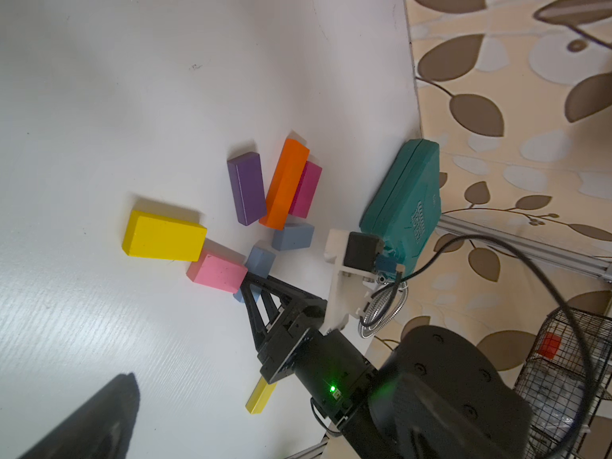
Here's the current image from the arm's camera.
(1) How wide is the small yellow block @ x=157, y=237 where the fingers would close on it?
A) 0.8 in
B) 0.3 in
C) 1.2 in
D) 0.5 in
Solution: C) 1.2 in
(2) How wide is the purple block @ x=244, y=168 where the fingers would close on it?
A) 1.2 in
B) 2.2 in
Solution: A) 1.2 in
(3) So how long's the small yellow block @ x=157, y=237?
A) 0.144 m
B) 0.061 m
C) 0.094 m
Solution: B) 0.061 m
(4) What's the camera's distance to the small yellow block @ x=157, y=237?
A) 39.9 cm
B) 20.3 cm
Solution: B) 20.3 cm
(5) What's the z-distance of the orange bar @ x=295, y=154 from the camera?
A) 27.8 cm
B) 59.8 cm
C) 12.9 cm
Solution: A) 27.8 cm
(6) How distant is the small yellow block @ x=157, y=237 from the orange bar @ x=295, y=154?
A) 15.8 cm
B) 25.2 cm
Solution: A) 15.8 cm
